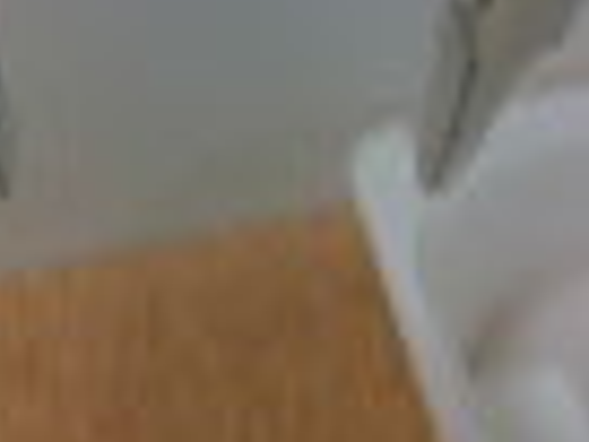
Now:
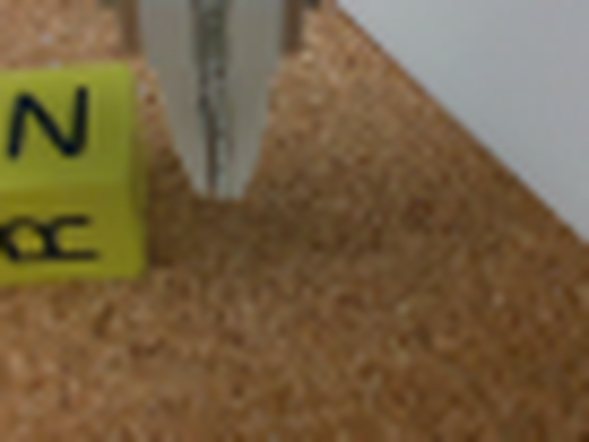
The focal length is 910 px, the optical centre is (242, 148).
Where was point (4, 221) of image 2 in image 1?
out of view
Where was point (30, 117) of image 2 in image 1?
out of view
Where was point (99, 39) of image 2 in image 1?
out of view
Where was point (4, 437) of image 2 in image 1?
out of view
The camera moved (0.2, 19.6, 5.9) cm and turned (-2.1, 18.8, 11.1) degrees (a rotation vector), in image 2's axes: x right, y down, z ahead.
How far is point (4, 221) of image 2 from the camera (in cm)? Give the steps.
Same point in image 1: out of view, so can't triangulate
Depth by eye ≈ 18.6 cm
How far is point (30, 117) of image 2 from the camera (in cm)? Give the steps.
Same point in image 1: out of view, so can't triangulate
Depth by eye ≈ 19.1 cm
